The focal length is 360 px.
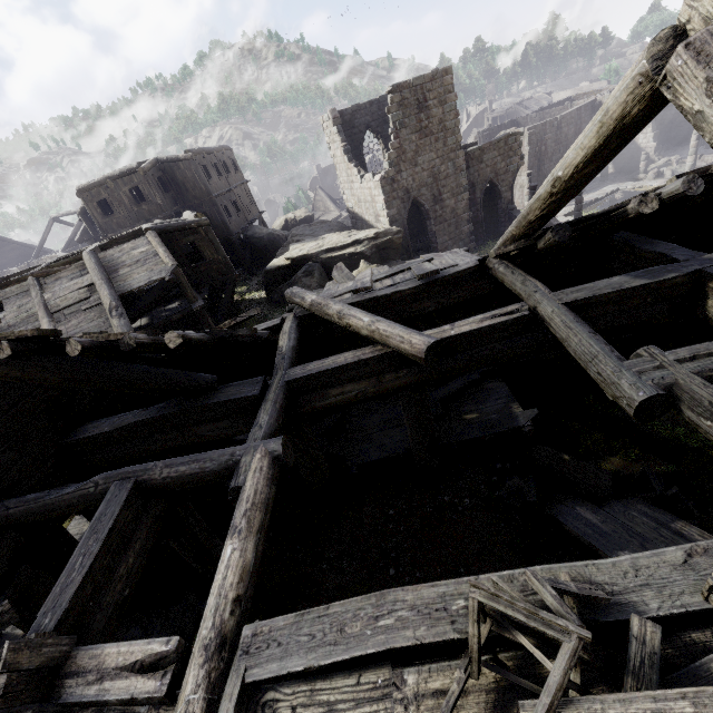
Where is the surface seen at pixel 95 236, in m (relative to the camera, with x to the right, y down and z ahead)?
(-18.62, -8.53, 25.41)

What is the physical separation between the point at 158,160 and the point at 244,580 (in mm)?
27522

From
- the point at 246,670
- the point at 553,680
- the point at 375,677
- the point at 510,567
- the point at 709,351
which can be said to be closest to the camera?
the point at 553,680

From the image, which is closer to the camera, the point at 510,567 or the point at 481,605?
the point at 481,605

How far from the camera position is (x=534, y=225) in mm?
5566

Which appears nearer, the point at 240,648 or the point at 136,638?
the point at 240,648

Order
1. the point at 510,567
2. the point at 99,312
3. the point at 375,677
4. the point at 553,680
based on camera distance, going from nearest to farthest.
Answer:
the point at 553,680 < the point at 375,677 < the point at 510,567 < the point at 99,312

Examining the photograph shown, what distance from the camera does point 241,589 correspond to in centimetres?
330

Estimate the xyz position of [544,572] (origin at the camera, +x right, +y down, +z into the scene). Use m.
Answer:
(1.39, 1.59, 2.63)

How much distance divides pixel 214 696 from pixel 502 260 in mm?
7716

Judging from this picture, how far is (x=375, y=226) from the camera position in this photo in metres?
23.5

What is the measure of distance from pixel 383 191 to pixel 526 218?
17.0 m

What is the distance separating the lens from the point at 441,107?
20328 millimetres

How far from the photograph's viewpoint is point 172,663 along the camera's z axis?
9.74ft

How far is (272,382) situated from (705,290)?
679cm

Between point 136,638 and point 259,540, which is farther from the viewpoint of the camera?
point 136,638

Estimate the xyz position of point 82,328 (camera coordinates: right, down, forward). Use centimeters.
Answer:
(-948, -98, 1236)

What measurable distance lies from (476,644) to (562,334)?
164 inches

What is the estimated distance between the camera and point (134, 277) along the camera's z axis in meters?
13.7

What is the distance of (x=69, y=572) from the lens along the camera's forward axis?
13.2ft

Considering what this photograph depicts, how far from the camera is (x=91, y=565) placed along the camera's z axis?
4020mm

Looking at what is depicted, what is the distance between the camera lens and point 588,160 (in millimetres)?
3828

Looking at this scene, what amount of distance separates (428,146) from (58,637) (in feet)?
78.9
